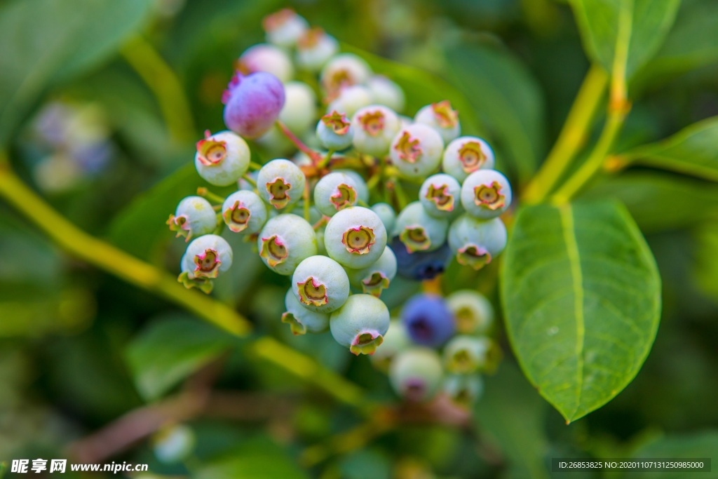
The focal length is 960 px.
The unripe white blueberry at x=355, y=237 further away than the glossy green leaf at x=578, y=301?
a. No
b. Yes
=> a
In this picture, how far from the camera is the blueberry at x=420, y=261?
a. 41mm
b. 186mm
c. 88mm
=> b
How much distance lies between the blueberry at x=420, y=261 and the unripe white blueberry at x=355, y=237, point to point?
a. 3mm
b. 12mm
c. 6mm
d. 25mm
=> d
